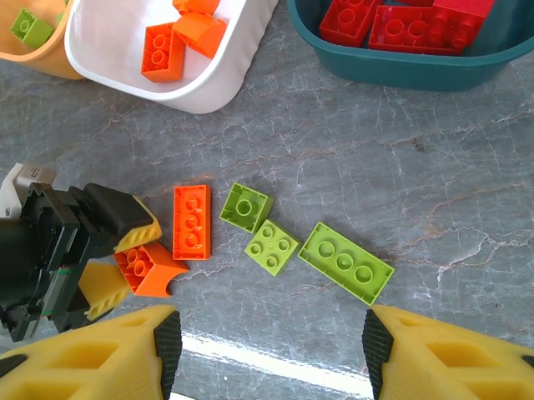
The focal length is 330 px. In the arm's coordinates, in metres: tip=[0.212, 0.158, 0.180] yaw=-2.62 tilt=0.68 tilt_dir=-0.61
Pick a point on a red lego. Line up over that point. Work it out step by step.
Red lego: pixel (347, 21)
Spot straight below the gripper: (340, 274)
Offset right in the picture ~ 0.014 m
Offset up in the picture ~ 0.196 m
Picture right, in the arm's axes = (cos(yaw), sin(yaw)) = (cos(-2.62), sin(-2.62)) = (-0.867, -0.498)
Picture up, in the arm's axes = (-sin(yaw), cos(yaw)) = (0.498, -0.867)
Move = offset right * picture right + offset up * picture up = 0.014 * (-0.867, -0.498) + 0.196 * (0.498, -0.867) = (0.085, -0.177) m
Goal = tip + move = (0.212, 0.158) + (0.085, -0.177) = (0.297, -0.019) m
Distance to move = sqrt(0.085**2 + (-0.177)**2) = 0.196 m
Lined up before moving (within 0.02 m)? 0.196 >= 0.02, so no
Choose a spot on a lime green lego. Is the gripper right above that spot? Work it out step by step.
Lime green lego: pixel (329, 252)
Spot straight below the gripper: (340, 274)
Offset right in the picture ~ -0.008 m
Offset up in the picture ~ 0.016 m
Picture right, in the arm's axes = (cos(yaw), sin(yaw)) = (cos(-2.62), sin(-2.62)) = (-0.867, -0.498)
Picture up, in the arm's axes = (-sin(yaw), cos(yaw)) = (0.498, -0.867)
Move = offset right * picture right + offset up * picture up = -0.008 * (-0.867, -0.498) + 0.016 * (0.498, -0.867) = (0.015, -0.010) m
Goal = tip + move = (0.212, 0.158) + (0.015, -0.010) = (0.227, 0.148) m
Distance to move = sqrt(0.015**2 + (-0.010)**2) = 0.018 m
Lined up (within 0.02 m)? 0.018 < 0.02, so yes
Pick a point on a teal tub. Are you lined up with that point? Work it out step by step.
Teal tub: pixel (505, 39)
Spot straight below the gripper: (340, 274)
Offset right in the picture ~ 0.121 m
Offset up in the picture ~ 0.167 m
Picture right, in the arm's axes = (cos(yaw), sin(yaw)) = (cos(-2.62), sin(-2.62)) = (-0.867, -0.498)
Picture up, in the arm's axes = (-sin(yaw), cos(yaw)) = (0.498, -0.867)
Move = offset right * picture right + offset up * picture up = 0.121 * (-0.867, -0.498) + 0.167 * (0.498, -0.867) = (-0.022, -0.205) m
Goal = tip + move = (0.212, 0.158) + (-0.022, -0.205) = (0.190, -0.047) m
Distance to move = sqrt((-0.022)**2 + (-0.205)**2) = 0.206 m
Lined up (within 0.02 m)? 0.206 >= 0.02, so no
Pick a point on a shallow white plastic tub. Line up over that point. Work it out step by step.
Shallow white plastic tub: pixel (104, 35)
Spot straight below the gripper: (340, 274)
Offset right in the picture ~ -0.211 m
Offset up in the picture ~ 0.221 m
Picture right, in the arm's axes = (cos(yaw), sin(yaw)) = (cos(-2.62), sin(-2.62)) = (-0.867, -0.498)
Picture up, in the arm's axes = (-sin(yaw), cos(yaw)) = (0.498, -0.867)
Move = offset right * picture right + offset up * picture up = -0.211 * (-0.867, -0.498) + 0.221 * (0.498, -0.867) = (0.293, -0.087) m
Goal = tip + move = (0.212, 0.158) + (0.293, -0.087) = (0.505, 0.071) m
Distance to move = sqrt(0.293**2 + (-0.087)**2) = 0.306 m
Lined up before moving (within 0.02 m)? 0.306 >= 0.02, so no
